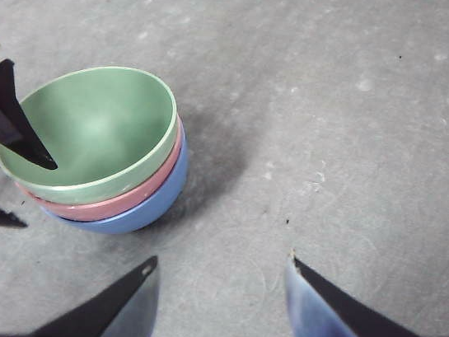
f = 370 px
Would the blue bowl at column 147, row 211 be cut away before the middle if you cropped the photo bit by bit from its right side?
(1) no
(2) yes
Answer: 1
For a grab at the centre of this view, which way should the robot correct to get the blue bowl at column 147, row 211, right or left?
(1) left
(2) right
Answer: 1
